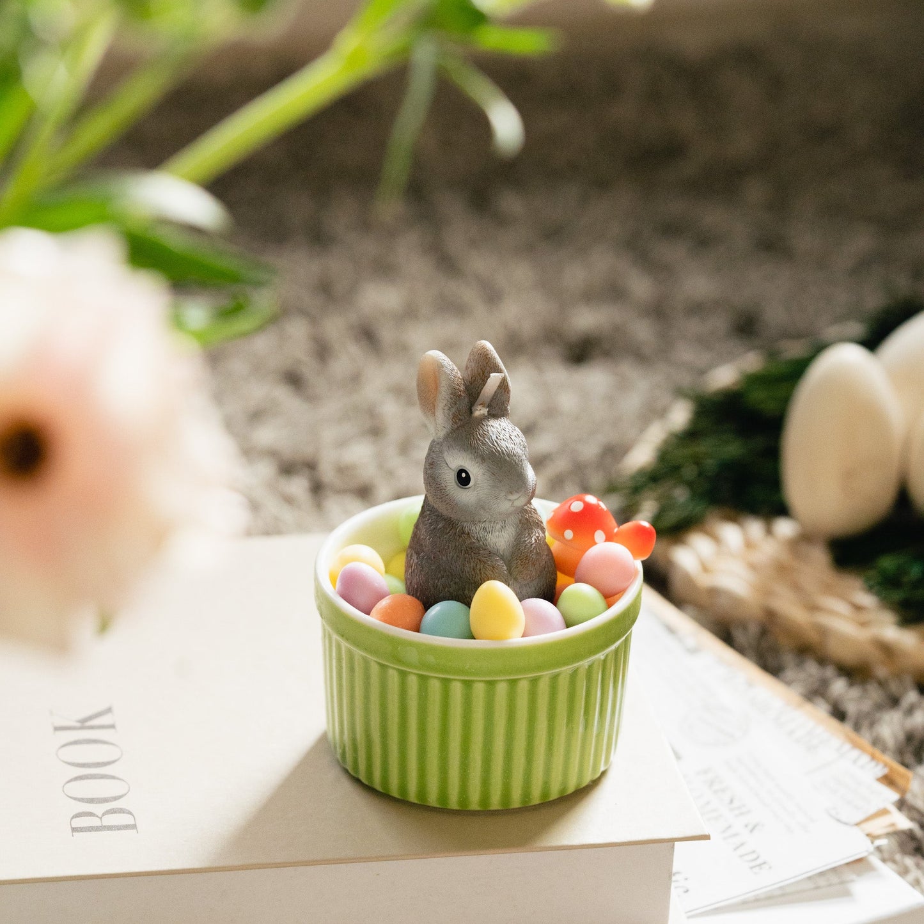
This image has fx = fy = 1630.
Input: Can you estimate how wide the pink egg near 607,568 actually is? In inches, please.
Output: 0.6 inches
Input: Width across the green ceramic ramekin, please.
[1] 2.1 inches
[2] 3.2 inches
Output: [2] 3.2 inches
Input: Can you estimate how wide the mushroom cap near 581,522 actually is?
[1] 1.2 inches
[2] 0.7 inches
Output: [2] 0.7 inches
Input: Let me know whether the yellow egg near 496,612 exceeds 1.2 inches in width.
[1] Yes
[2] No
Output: [2] No
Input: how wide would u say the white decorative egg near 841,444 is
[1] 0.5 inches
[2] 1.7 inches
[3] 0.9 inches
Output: [2] 1.7 inches
